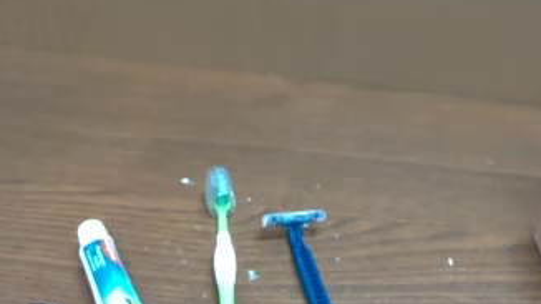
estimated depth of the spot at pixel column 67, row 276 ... 33.9 centimetres.
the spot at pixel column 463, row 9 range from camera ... 55.7 centimetres.
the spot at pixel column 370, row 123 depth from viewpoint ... 53.5 centimetres.
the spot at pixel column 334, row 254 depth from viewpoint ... 36.5 centimetres.
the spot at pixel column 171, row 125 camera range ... 50.8 centimetres.
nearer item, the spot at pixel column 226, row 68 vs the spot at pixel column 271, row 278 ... The spot at pixel column 271, row 278.
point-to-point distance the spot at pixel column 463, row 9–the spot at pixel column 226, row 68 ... 27.2 centimetres.
